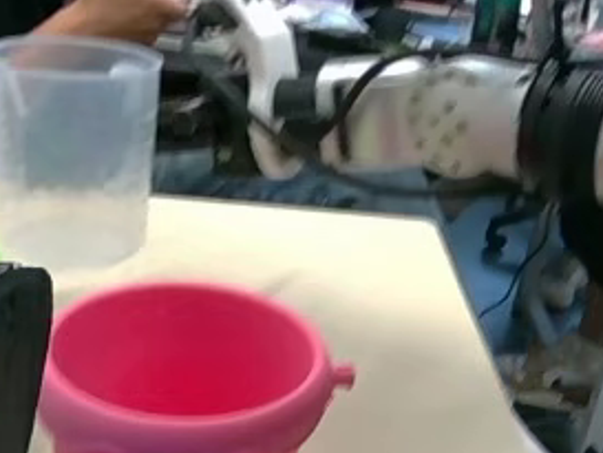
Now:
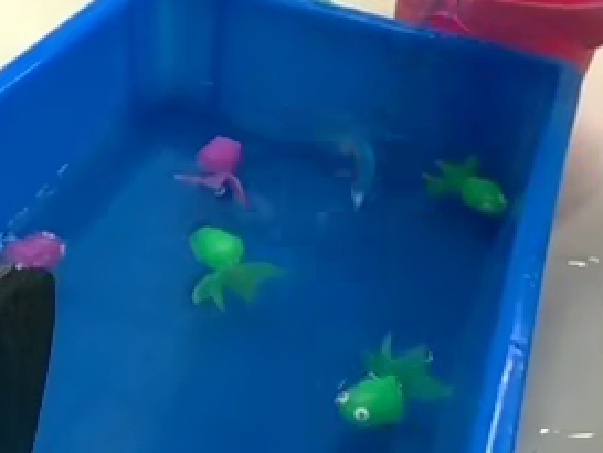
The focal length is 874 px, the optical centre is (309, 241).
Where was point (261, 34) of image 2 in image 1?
out of view
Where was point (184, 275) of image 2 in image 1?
out of view
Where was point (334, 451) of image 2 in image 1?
out of view
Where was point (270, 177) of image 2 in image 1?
out of view
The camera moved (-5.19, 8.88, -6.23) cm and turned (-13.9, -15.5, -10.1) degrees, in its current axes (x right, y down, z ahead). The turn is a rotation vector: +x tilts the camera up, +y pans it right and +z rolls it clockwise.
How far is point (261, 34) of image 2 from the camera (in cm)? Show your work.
Match in image 1: out of view, so can't triangulate
Estimated depth ≈ 39.7 cm
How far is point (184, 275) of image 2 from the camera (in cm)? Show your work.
Match in image 1: out of view, so can't triangulate
Estimated depth ≈ 33.0 cm
